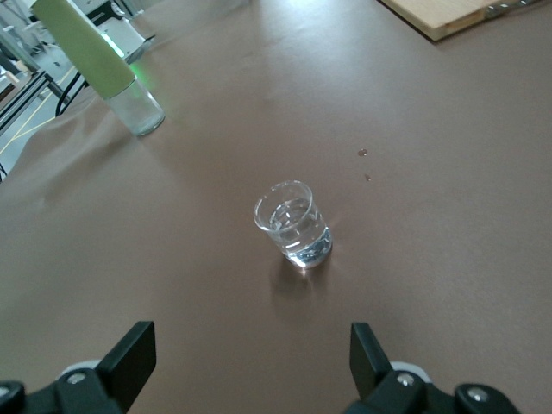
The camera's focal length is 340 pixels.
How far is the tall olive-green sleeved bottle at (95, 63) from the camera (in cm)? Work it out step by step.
True size: about 6.6 cm
Edge pixels: (83, 75), (114, 48)
Size in pixels = sqrt((114 - 83)^2 + (75 - 48)^2) = 41 px
Distance = focal length * true size / size in pixels = 340 * 6.6 / 41 = 54.7 cm
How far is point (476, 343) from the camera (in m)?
0.197
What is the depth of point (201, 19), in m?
1.002
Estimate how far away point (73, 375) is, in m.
0.102
